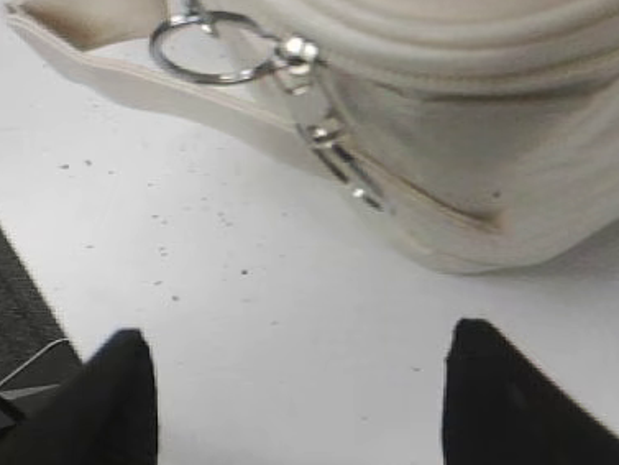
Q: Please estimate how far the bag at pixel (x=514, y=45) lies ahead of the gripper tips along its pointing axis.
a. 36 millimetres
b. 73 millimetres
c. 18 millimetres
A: c
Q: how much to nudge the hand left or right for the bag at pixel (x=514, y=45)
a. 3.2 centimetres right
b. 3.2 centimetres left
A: a
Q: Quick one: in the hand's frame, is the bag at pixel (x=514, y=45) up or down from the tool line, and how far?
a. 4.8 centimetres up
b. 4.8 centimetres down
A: a
